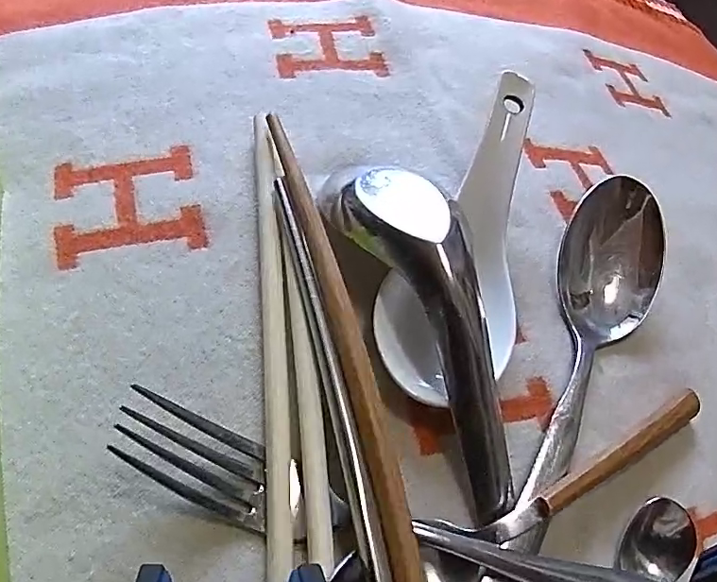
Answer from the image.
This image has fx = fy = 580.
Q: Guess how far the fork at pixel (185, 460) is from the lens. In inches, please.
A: About 5.2in from the camera.
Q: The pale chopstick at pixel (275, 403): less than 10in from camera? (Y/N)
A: Y.
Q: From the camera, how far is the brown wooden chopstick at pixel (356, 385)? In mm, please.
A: Roughly 138mm from the viewpoint.
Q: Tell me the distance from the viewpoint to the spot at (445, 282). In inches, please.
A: Approximately 5.9in.
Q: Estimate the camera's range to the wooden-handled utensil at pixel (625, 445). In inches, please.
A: 6.1in from the camera.
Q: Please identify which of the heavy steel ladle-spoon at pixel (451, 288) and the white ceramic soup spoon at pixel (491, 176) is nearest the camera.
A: the heavy steel ladle-spoon
